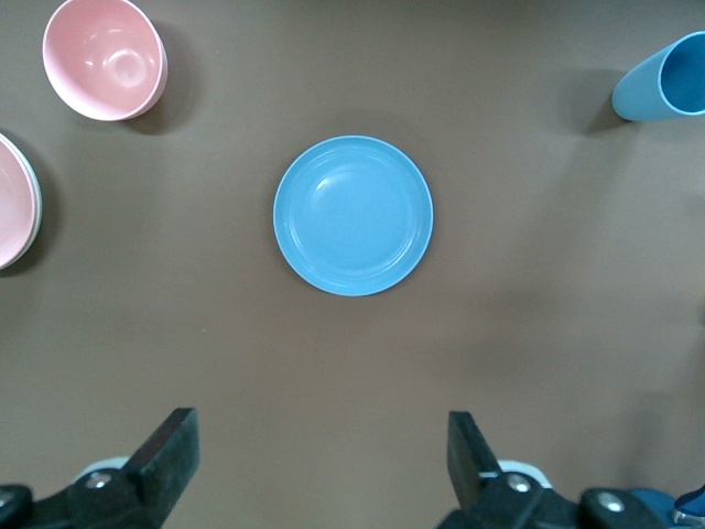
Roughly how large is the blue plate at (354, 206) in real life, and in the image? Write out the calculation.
True size ≈ 20.0 cm
Edges: (353, 136), (353, 295)
Size in pixels = 295 - 136 = 159 px
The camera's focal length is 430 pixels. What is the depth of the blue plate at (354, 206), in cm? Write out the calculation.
Depth = focal length * true size / size in pixels = 430 * 20.0 / 159 = 54.1 cm
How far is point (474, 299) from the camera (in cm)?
56.7
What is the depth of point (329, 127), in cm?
53.7
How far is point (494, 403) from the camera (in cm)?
59.0
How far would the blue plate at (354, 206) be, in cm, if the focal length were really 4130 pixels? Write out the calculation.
Depth = focal length * true size / size in pixels = 4130 * 20.0 / 159 = 519.5 cm
